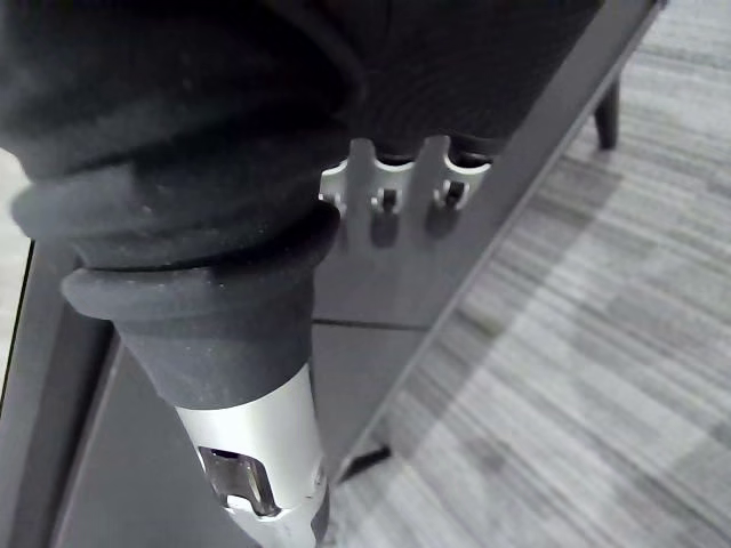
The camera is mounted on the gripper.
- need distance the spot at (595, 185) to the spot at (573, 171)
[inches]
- ~1.8in
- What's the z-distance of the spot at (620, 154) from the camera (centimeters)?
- ~55.6cm
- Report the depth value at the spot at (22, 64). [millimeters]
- ~37mm
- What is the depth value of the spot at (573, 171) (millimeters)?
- ~598mm
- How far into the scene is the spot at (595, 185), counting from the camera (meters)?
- ~0.572m
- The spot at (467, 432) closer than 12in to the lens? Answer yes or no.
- No
